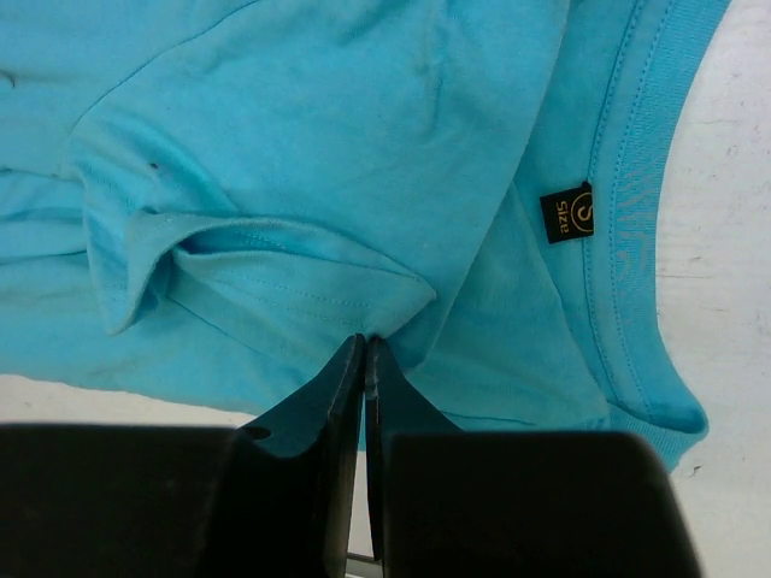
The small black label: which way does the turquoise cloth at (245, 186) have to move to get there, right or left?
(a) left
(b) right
b

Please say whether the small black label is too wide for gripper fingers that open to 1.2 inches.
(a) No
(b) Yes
a

